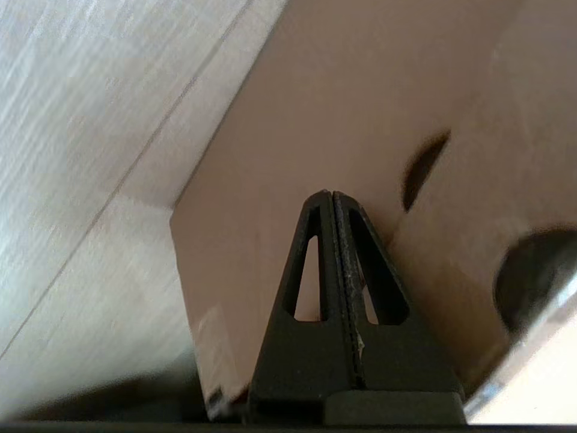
Locate a cardboard side wall and estimate the distance from the camera (millimetres). Write n/a for anything that's not in the picture. (x=298, y=157), 169 mm
Need depth of the point at (x=16, y=413) from the camera. Use a full sentence. The estimated depth of the point at (x=16, y=413) from the camera is 408 mm.
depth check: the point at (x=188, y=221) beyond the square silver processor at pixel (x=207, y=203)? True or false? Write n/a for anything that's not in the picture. n/a
I'm trying to figure out if the point at (x=48, y=210) or the point at (x=474, y=291) is closer to the camera. Which? Use a full sentence. From the camera's viewpoint, the closer of the point at (x=48, y=210) and the point at (x=474, y=291) is the point at (x=474, y=291).
